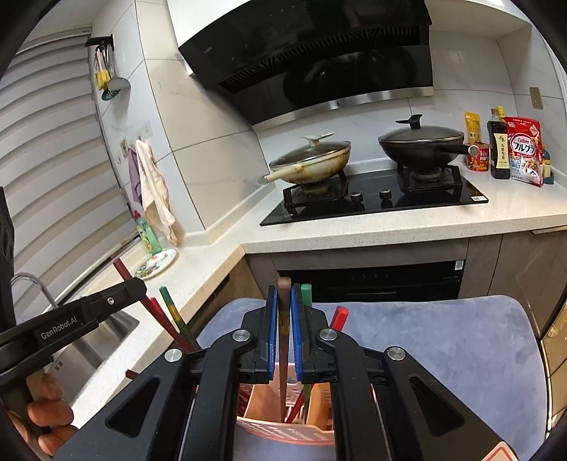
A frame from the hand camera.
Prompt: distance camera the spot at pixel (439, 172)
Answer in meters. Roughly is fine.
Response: 0.61

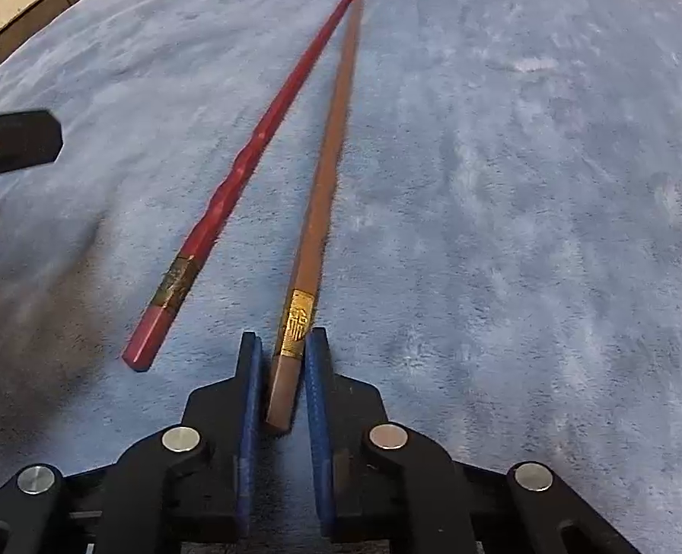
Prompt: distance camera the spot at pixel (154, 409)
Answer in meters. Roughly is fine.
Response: 0.12

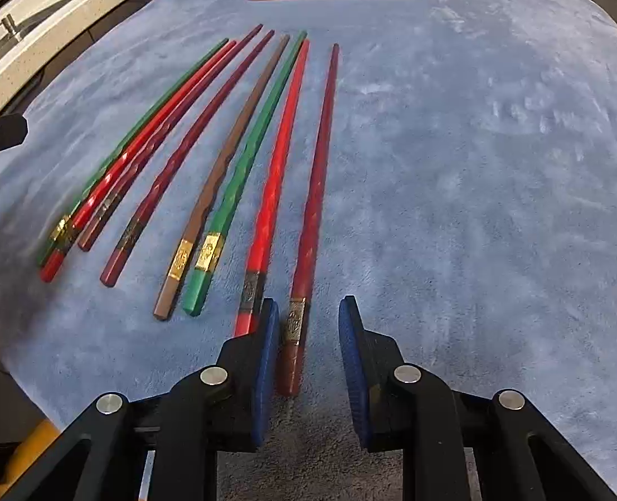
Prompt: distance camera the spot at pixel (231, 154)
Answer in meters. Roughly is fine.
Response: 0.19

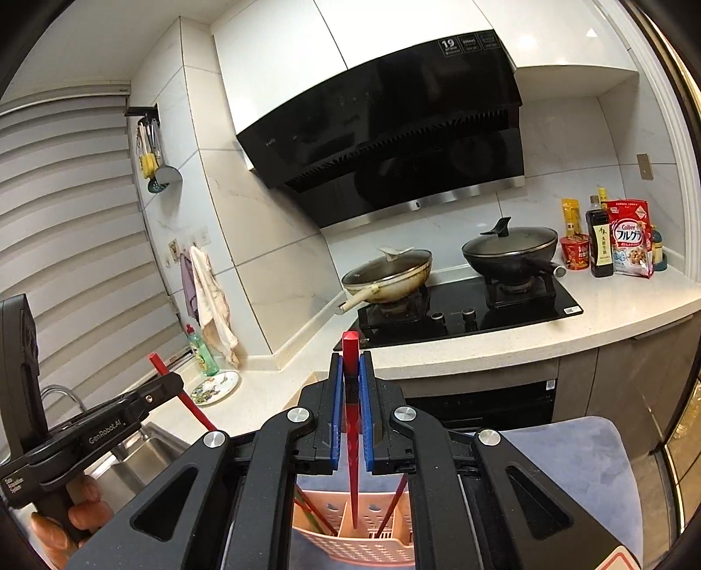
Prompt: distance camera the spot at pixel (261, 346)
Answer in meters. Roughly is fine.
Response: 0.84

